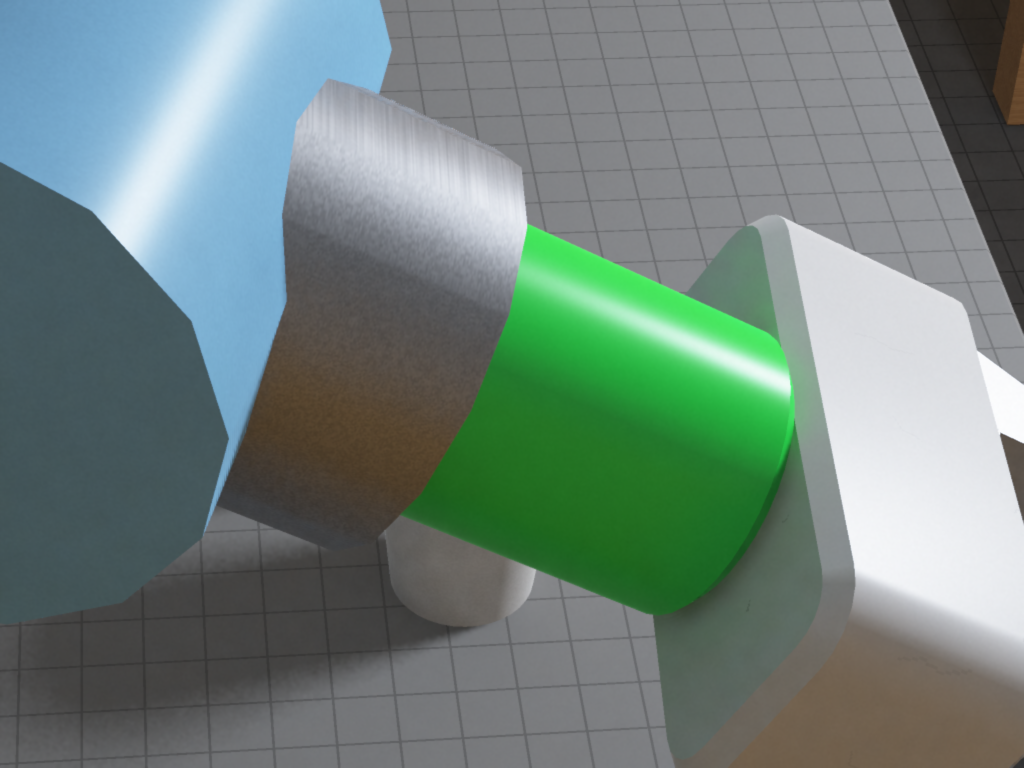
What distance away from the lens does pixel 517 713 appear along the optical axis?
87.0 cm

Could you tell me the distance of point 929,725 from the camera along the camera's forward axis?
43.7 centimetres

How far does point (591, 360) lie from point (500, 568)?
44.7cm

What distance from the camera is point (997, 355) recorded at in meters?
1.018

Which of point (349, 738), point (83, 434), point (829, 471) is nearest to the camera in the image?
point (83, 434)

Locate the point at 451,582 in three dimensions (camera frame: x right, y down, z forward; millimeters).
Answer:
(-20, 64, 882)

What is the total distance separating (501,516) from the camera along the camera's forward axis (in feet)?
1.456

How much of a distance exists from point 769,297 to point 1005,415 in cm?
7.0

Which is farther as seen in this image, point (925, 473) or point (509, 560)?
point (509, 560)

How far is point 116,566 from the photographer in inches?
15.98

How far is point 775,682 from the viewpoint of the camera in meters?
0.432

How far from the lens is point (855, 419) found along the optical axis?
461 millimetres

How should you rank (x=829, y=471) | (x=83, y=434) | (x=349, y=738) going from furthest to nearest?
(x=349, y=738) → (x=829, y=471) → (x=83, y=434)

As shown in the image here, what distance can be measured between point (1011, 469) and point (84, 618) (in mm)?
438

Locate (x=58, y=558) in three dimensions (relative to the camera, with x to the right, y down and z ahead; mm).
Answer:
(-68, 26, 407)

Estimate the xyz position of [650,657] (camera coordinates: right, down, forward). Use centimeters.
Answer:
(4.5, 8.9, 89.1)

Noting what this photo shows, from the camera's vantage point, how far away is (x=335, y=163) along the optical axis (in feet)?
1.362

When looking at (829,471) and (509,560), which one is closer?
(829,471)

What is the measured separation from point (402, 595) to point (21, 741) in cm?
13.4

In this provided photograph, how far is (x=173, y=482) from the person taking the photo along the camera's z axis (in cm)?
39.2

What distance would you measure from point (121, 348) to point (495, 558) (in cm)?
50.4

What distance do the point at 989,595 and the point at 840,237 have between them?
0.632 m
